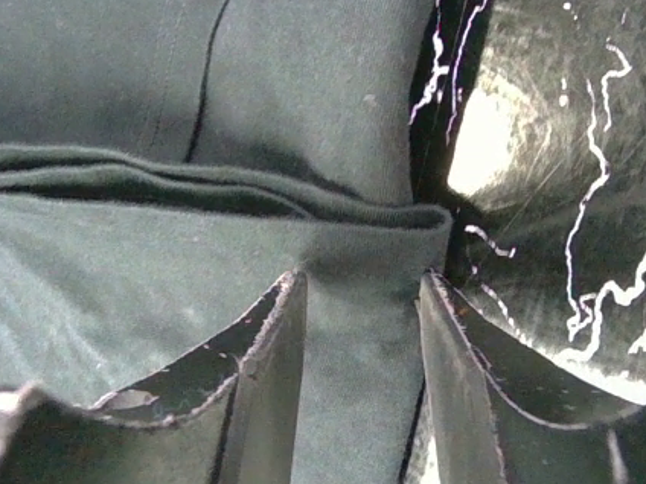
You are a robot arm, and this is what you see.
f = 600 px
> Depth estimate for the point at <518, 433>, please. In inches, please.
Depth: 2.2 inches.
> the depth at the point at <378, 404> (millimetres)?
Maybe 173 millimetres.
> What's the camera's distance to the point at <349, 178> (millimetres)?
It's 147 millimetres away.
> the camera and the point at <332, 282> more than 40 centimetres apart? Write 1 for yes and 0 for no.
0
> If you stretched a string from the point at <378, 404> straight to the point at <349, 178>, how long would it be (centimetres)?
Around 6.8 centimetres.
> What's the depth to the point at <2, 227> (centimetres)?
Estimated at 21.8 centimetres.
